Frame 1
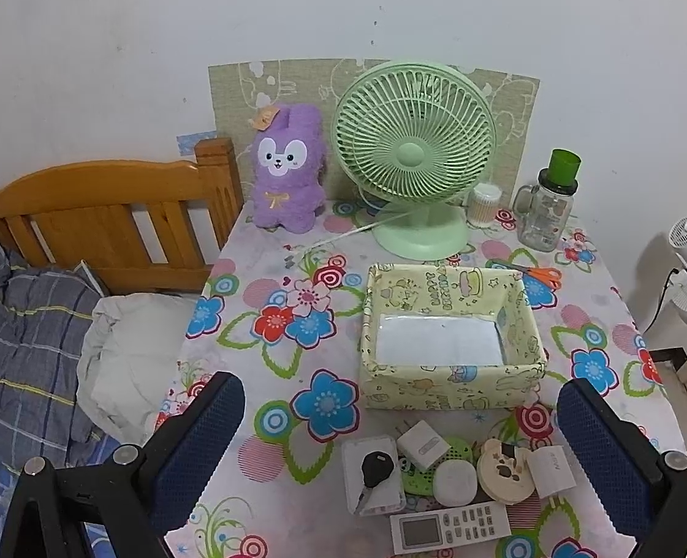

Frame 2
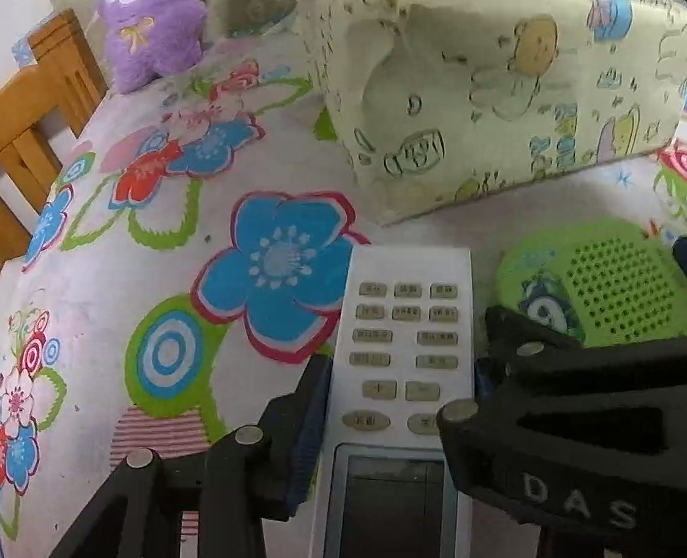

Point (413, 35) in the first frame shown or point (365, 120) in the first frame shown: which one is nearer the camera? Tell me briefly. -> Point (365, 120) in the first frame shown.
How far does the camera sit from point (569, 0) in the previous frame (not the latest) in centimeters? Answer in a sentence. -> That's 41.8 cm.
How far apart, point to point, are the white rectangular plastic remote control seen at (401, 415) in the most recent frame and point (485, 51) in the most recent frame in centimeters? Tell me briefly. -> Around 11.5 cm.
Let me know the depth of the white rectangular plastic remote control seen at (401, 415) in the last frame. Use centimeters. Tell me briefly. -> Approximately 10.0 cm.
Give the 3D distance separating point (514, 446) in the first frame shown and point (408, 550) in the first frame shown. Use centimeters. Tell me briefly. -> About 17.1 cm, straight-line.
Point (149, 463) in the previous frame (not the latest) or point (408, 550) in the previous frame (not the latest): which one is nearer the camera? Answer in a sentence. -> The nearer one is point (149, 463) in the previous frame (not the latest).
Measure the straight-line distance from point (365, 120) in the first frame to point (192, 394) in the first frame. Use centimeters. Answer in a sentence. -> My estimate is 41.0 cm.
